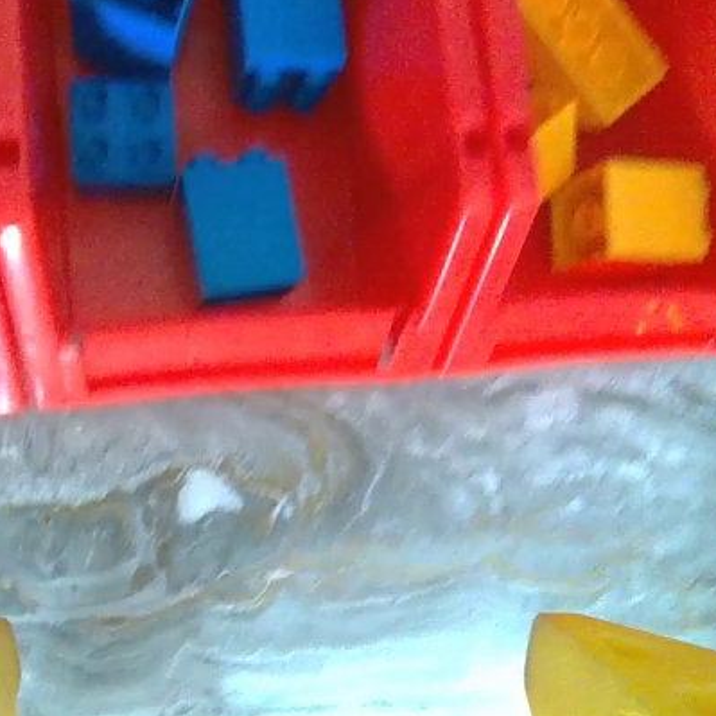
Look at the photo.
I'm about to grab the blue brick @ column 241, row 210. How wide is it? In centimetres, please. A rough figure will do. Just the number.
3

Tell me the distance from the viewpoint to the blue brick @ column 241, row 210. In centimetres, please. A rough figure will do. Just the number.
21

